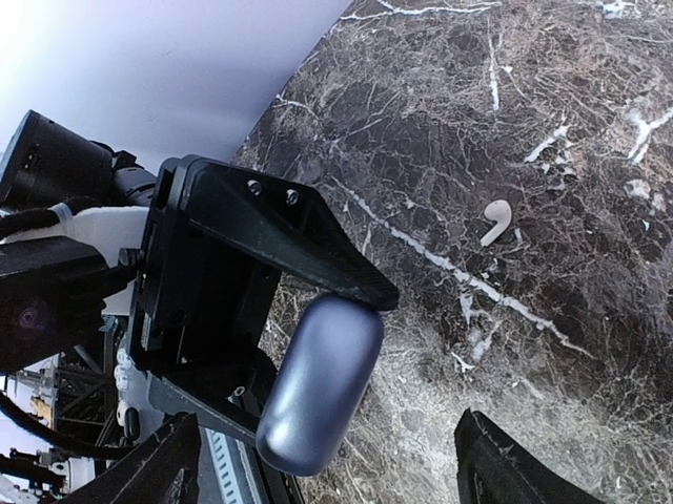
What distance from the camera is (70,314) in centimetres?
9.7

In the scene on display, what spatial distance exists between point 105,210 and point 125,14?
1.633 ft

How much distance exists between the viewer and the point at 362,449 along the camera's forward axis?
23.4 cm

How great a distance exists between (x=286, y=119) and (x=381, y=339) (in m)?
0.435

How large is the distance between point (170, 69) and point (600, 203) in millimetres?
586

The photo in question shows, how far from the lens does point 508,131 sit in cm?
22.5

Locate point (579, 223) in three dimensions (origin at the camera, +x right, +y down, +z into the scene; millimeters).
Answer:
(147, -17, 173)

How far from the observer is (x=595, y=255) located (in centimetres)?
16.2

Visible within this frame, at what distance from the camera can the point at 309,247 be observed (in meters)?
0.110

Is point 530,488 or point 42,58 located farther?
point 42,58

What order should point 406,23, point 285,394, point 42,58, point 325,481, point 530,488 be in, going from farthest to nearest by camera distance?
point 42,58 → point 406,23 → point 325,481 → point 285,394 → point 530,488

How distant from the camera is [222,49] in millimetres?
498

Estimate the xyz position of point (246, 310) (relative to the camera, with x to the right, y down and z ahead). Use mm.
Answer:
(-39, 28, 173)

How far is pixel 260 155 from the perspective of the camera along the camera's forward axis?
49.8cm

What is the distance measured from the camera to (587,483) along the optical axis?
0.409 ft

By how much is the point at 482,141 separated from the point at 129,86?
20.92 inches

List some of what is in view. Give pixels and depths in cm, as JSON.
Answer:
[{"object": "case", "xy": [310, 383], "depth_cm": 9.9}]
